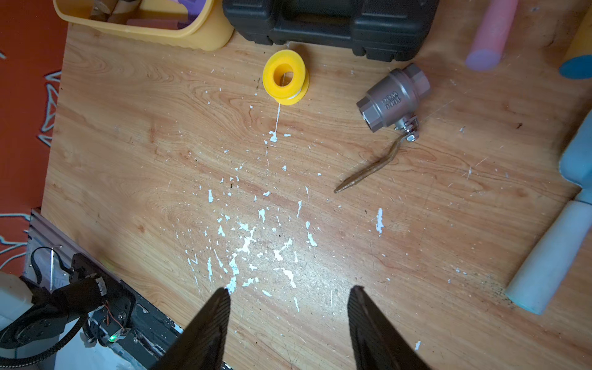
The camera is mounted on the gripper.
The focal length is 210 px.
> To centre the pink handle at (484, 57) in the frame, would a left or right pan of the camera help?
right
> From the camera's spot, on which side of the pink handle should I tell someone to look for the yellow tape roll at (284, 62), right or left?
left
